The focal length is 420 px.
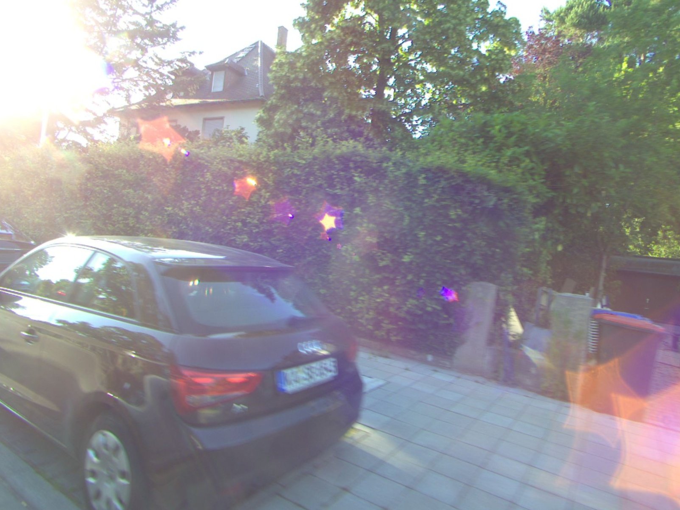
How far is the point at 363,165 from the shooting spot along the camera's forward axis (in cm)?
639

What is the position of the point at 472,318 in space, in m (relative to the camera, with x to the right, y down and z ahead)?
(1.79, 0.82, 5.50)

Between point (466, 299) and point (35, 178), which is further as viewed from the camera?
point (35, 178)

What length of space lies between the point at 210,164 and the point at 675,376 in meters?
9.23

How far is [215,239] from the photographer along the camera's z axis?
819cm

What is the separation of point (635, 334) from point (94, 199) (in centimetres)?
1115

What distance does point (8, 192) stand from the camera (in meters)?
13.6

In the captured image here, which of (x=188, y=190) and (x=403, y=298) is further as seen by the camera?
(x=188, y=190)

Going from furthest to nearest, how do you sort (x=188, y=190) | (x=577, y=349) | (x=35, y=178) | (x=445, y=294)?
(x=35, y=178)
(x=188, y=190)
(x=445, y=294)
(x=577, y=349)

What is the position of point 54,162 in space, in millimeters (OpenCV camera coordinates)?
(-7912, -2464, 12326)

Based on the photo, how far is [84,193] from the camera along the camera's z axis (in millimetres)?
10740

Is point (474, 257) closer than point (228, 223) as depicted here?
Yes

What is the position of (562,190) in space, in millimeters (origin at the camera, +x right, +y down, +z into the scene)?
(3629, -1009, 6621)

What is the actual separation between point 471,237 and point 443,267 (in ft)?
1.76

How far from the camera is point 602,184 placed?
6388 mm

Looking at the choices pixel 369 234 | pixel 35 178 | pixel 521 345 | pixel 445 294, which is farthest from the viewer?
pixel 35 178

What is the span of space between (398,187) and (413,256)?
976mm

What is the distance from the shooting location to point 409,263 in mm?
5803

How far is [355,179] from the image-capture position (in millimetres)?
6077

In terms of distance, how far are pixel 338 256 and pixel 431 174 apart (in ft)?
5.94

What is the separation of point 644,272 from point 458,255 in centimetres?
1857

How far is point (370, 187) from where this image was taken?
6192 mm

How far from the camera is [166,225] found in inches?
352
